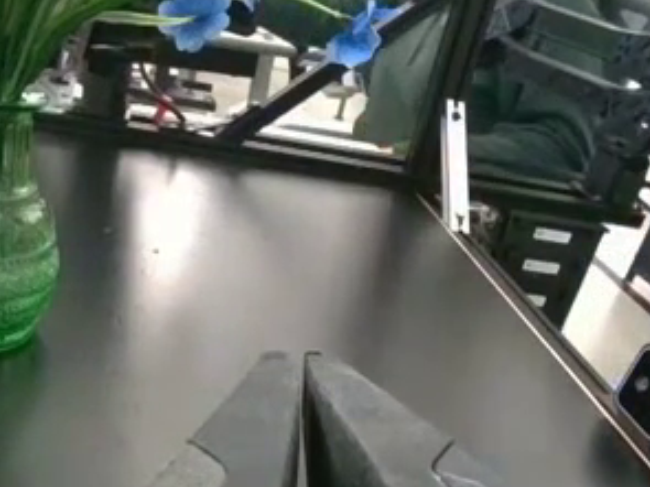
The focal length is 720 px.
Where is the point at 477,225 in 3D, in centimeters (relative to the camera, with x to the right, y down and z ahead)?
(17.3, -2.0, 86.0)

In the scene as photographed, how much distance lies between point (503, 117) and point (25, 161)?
2.291 ft

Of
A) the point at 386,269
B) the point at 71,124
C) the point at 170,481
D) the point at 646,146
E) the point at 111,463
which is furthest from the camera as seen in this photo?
the point at 646,146

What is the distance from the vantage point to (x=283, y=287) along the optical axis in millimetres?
488

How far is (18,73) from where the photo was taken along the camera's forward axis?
305 millimetres

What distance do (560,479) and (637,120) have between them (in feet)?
1.921

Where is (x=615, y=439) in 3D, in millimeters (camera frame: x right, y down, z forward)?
(163, 112, 425)

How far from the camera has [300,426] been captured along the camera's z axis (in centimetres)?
8.5

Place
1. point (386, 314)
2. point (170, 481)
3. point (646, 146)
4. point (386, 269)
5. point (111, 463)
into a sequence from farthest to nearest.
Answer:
point (646, 146)
point (386, 269)
point (386, 314)
point (111, 463)
point (170, 481)

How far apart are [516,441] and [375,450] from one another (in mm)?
340

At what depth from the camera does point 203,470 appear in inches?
2.63

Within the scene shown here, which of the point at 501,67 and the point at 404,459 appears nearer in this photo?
the point at 404,459

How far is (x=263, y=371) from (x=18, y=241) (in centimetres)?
27.2

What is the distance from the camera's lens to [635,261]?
11.501 ft

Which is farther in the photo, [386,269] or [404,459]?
[386,269]

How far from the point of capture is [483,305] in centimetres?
55.3

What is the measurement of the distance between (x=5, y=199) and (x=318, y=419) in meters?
0.285

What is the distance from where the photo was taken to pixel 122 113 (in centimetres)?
72.9

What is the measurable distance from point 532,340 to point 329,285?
0.481 ft

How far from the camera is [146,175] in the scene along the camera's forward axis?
641 mm

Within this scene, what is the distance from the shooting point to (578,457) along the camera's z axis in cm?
39.1

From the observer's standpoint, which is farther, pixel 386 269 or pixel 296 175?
pixel 296 175

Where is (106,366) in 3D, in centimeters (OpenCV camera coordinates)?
(-11.2, 6.3, 35.5)
